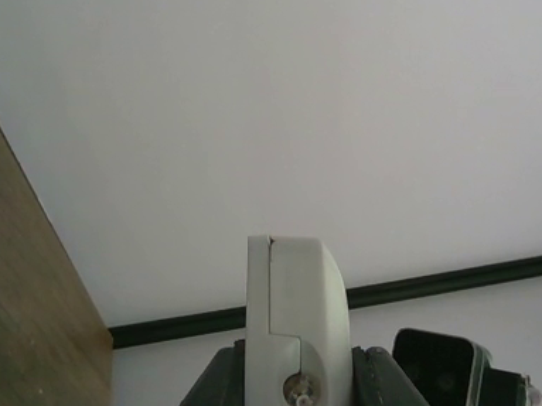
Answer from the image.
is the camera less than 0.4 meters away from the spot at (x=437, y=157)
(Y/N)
N
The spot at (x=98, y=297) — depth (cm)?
About 92.2 centimeters from the camera.
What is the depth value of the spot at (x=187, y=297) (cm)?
Approximately 96.3 centimeters.
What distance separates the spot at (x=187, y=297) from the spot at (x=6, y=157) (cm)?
roughly 43.0 centimeters
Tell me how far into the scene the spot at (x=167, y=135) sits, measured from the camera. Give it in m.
0.699 meters, roughly.
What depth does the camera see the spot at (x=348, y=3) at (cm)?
The depth is 60.5 centimeters.
